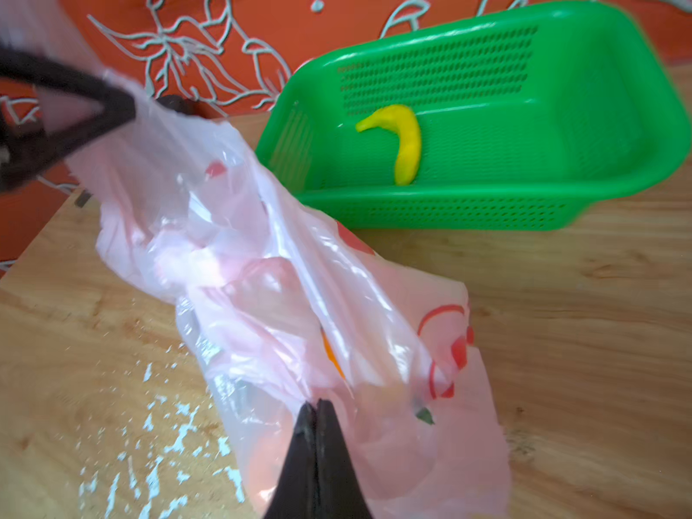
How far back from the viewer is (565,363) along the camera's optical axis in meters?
0.257

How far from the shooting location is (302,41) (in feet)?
1.612

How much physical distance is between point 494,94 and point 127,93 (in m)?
0.435

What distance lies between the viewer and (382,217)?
325 mm

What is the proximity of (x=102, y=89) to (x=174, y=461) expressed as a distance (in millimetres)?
318

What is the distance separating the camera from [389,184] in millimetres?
396

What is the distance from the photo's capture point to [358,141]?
0.457m

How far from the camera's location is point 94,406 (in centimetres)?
33.7

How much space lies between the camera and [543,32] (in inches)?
14.26

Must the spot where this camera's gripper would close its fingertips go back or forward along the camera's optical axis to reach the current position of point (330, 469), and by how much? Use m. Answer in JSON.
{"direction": "back", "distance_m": 0.027}

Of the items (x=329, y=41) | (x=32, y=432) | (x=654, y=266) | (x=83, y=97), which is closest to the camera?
(x=83, y=97)

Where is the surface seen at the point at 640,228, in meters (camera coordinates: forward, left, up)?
(0.299, -0.272, 0.028)

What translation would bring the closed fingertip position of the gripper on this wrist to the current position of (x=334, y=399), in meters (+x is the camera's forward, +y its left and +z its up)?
(0.006, -0.005, 0.004)

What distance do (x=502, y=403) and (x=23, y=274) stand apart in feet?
2.689

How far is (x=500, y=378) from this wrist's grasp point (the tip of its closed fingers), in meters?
0.221

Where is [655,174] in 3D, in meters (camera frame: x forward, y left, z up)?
(0.222, -0.213, 0.055)

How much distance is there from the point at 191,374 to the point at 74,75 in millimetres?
287

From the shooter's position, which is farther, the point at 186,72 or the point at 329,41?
the point at 186,72

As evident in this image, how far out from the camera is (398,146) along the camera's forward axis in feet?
1.401

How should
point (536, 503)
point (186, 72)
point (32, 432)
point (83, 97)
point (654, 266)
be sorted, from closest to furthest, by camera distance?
point (83, 97) < point (536, 503) < point (654, 266) < point (32, 432) < point (186, 72)

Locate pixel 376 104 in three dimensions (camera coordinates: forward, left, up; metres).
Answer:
(0.456, -0.045, 0.225)

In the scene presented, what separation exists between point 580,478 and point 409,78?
43.8 centimetres

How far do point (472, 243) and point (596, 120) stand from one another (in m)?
0.163

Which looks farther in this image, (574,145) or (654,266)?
(574,145)

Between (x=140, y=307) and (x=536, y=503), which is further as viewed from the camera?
(x=140, y=307)

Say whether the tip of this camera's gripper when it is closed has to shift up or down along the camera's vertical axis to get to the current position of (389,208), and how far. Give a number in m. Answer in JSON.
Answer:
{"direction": "up", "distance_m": 0.097}

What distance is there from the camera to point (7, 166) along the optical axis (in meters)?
0.143
